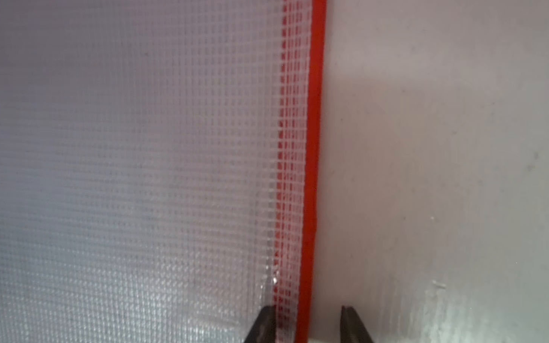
depth from camera for the document bag at x=118, y=153
Its depth is about 11.2 cm.
Answer this for the image: the white table at x=490, y=153 closer to the camera than the point at x=8, y=259?
Yes
What's the additional depth of the point at x=306, y=336 compared with the point at x=465, y=58?
2.4 cm.
Guess how far the point at x=356, y=94 is from the lens.
Around 8.4 cm.
How far from the camera would you say the point at x=164, y=238 is?
Around 11.2 cm.
Checking: how far is the point at x=8, y=71 from my camera right now?
Looks like 12.4 cm.
Estimate the true distance between the document bag at x=118, y=153 and the white table at x=490, y=153.
Approximately 13.7 cm.
What's the length of the vector from the point at x=164, y=238 to the point at x=8, y=71?
Roughly 9.4 cm in a straight line.
